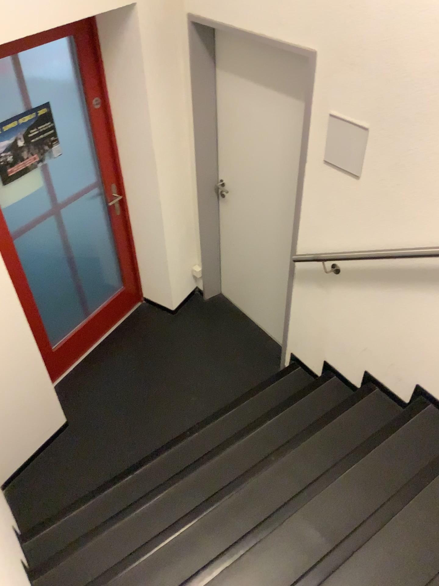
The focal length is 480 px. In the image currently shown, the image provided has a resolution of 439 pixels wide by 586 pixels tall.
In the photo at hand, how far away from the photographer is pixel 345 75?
1929 mm

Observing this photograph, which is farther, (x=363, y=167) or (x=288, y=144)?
(x=288, y=144)

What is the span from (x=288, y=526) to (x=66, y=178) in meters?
2.19

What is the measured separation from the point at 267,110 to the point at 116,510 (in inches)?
85.9

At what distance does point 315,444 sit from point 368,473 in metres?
0.34

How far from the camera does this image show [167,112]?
2885mm

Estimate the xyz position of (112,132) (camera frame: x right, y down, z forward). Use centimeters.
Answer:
(-65, -94, 296)

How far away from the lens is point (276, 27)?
2.12 m

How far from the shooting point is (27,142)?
2.47 m

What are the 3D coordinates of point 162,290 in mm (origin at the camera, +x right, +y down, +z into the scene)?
(-420, 30, 3617)

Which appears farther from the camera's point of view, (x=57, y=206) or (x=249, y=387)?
(x=249, y=387)

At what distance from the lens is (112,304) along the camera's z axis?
12.0ft

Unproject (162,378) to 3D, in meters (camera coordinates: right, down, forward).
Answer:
(-0.38, 0.62, 3.30)

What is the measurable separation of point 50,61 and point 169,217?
3.86ft

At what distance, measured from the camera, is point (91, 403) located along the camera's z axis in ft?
10.3

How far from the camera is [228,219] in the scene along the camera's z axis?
3436 mm

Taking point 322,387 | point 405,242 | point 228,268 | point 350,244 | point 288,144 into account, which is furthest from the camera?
point 228,268

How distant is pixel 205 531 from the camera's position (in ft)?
6.63

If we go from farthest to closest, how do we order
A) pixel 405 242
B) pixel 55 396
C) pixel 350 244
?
pixel 55 396
pixel 350 244
pixel 405 242

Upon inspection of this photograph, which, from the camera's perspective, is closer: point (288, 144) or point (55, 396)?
point (288, 144)

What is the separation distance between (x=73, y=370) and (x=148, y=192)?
1.33 meters

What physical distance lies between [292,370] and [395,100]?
1.83 m

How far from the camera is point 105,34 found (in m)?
2.56
